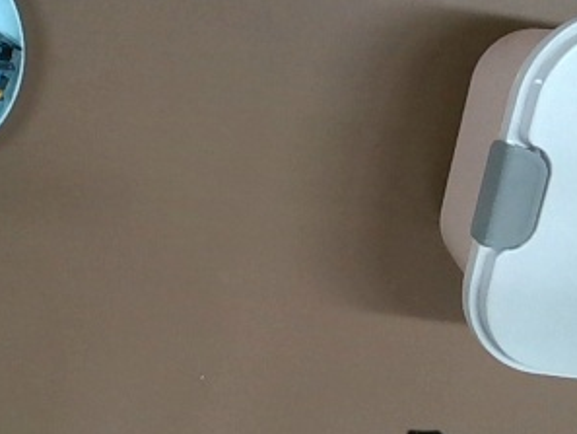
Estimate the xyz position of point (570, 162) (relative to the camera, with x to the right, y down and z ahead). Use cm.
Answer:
(16.7, -3.3, 46.0)

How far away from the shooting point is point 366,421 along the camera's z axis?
0.688m

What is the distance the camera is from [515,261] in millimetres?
477

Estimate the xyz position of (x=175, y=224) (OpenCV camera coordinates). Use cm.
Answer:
(-9.1, 0.6, 60.2)

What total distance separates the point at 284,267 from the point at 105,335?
0.522ft

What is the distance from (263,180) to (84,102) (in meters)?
0.152

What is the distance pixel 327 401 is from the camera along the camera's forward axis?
26.64 inches

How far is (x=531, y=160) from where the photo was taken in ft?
1.489

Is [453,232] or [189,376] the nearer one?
[453,232]

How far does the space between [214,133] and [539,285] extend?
10.14 inches

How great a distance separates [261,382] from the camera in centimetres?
66.1

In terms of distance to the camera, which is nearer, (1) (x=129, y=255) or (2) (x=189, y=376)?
(1) (x=129, y=255)

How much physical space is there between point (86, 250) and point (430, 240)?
282mm

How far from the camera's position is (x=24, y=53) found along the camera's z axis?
0.539 meters

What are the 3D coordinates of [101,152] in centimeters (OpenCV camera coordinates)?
(-14.5, -5.0, 57.4)

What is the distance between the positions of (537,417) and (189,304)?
1.104 feet

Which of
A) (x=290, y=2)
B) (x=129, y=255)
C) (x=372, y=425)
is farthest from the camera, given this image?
(x=372, y=425)

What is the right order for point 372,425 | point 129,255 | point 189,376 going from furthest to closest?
point 372,425 → point 189,376 → point 129,255

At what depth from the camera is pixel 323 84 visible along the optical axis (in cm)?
58.1

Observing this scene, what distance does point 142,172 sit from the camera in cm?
58.4

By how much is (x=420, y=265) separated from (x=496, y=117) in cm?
19.4

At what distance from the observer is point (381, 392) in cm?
68.0

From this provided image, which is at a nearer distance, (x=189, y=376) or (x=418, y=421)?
(x=189, y=376)
